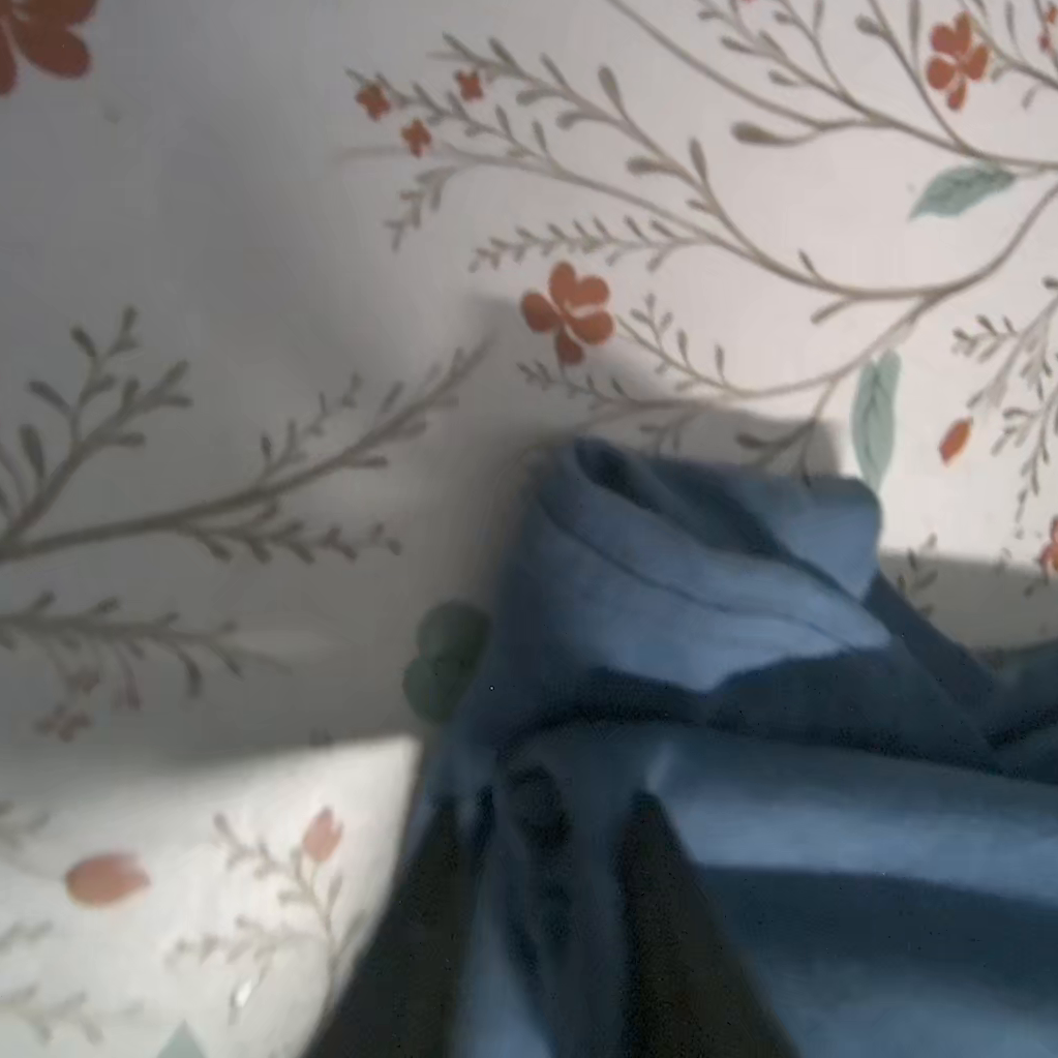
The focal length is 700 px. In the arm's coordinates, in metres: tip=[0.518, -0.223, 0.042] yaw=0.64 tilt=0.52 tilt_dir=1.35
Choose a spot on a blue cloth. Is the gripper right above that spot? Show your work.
Blue cloth: at (986, 857)
Where the gripper would land: (483, 756)
Gap right in the picture ≈ 0.077 m
Gap up in the picture ≈ -0.017 m
Picture right, in the arm's axes = (cos(yaw), sin(yaw)) = (cos(0.64), sin(0.64)) = (0.802, 0.597)
Picture up, in the arm's axes = (-sin(yaw), cos(yaw)) = (-0.597, 0.802)
Move = gap right × picture right + gap up × picture up = 0.077 × (0.802, 0.597) + (-0.017) × (-0.597, 0.802) = (0.072, 0.032) m
Target = tip + move = (0.518, -0.223) + (0.072, 0.032) = (0.590, -0.191) m
Distance to move = √(0.072² + 0.032²) = 0.079 m
Lined up (within 0.02 m)? 0.079 ≥ 0.02, so no
